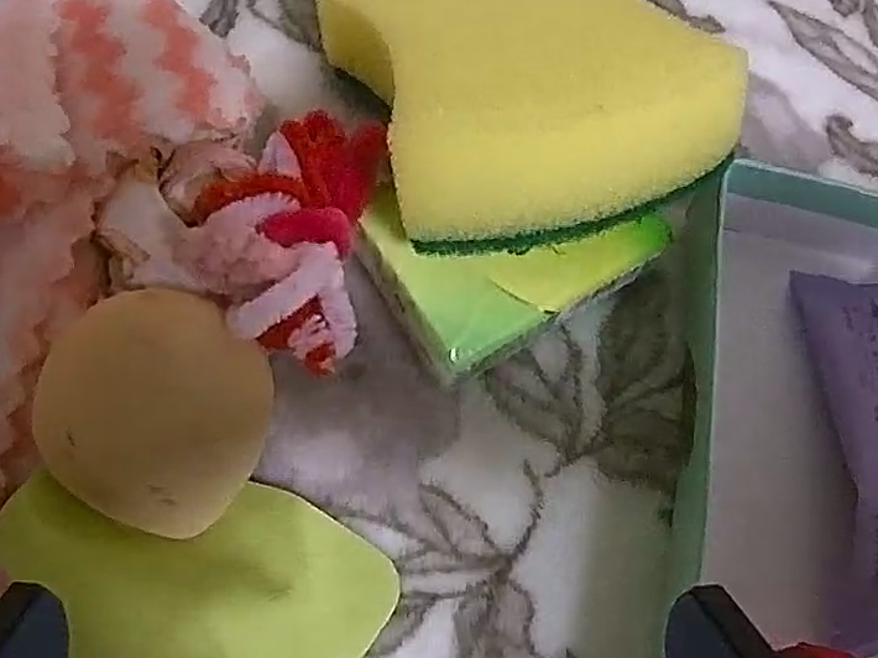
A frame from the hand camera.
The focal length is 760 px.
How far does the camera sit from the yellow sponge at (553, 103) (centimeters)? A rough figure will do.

roughly 13 centimeters

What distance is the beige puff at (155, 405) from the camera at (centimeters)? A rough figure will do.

roughly 15 centimeters

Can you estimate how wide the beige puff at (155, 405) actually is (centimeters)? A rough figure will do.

roughly 5 centimeters

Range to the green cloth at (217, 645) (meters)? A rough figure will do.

roughly 0.15 meters

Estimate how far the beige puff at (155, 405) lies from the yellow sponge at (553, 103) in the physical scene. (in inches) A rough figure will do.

roughly 4 inches

